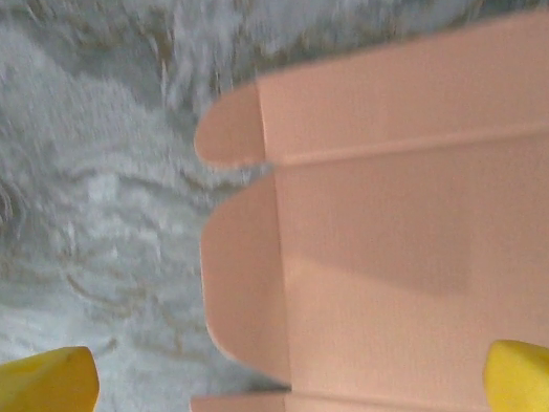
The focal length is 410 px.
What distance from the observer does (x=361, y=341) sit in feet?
0.560

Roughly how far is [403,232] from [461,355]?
0.171 ft

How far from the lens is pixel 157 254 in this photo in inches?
8.55

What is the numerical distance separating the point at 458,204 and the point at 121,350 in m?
0.193

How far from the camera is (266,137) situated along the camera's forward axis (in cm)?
18.7

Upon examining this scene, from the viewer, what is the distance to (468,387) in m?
0.153

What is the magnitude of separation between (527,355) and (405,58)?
4.71 inches

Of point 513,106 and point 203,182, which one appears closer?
point 513,106

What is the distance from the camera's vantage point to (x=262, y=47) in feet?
0.612

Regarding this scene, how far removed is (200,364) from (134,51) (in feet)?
0.547

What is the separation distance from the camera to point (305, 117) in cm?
17.8

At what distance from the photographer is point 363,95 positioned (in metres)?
0.167

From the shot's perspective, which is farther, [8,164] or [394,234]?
[8,164]

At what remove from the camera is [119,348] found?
0.231m

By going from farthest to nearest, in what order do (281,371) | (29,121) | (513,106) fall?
(29,121) > (281,371) > (513,106)

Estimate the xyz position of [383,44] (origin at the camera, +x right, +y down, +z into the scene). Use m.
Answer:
(0.044, -0.065, 0.163)

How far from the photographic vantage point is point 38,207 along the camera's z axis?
257 millimetres

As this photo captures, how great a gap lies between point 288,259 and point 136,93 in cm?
12.1

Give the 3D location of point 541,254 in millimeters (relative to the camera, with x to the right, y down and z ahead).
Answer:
(95, 17, 142)

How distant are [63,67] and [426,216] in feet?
0.722

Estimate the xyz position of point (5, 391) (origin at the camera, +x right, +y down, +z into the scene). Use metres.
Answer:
(-0.047, 0.032, 0.072)

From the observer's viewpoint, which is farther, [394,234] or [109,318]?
[109,318]

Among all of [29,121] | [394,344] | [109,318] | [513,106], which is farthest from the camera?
[29,121]
